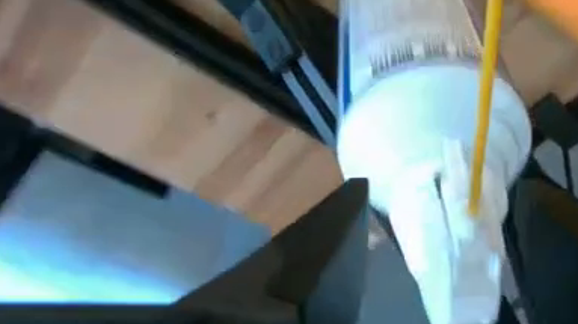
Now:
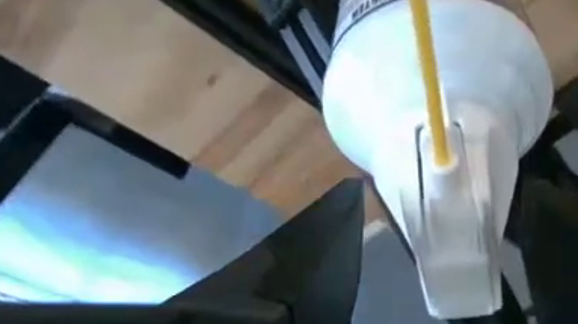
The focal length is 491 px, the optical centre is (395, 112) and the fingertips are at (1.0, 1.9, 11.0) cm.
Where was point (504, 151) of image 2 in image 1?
[496, 189]
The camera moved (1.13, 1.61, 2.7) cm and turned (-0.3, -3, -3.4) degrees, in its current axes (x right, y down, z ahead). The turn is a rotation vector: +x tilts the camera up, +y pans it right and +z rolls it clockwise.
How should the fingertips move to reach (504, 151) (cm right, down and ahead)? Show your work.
Same point in image 1: (496, 189)
Lens distortion: small
Without the rotation = (496, 189) rotated by (0.3, 3, 3.4) degrees = (518, 194)
Shift in y = 194 - 151 = 43 px
Pixels from centre = 194 - 112 = 82 px
Depth = (focal length * move down - pixels from centre * move ahead) / shift = (491 * 1.61 - 82 * 2.7) / 43 = (790.51 - 221.4) / 43 = 569.11 / 43 = 13.2 cm
Right of the camera = (x - centre x) * depth / focal length = (504 - 395) * 13.2 / 491 = 2.9 cm
Down from the camera = (y - centre y) * depth / focal length = (151 - 112) * 13.2 / 491 = 1.0 cm
Offset = (right, down, depth) - fingertips = (2.9, 1.0, 13.2) - (1.0, 1.9, 11.0) = (1.9, -0.9, 2.2) cm
Is that point where the fingertips would close? no
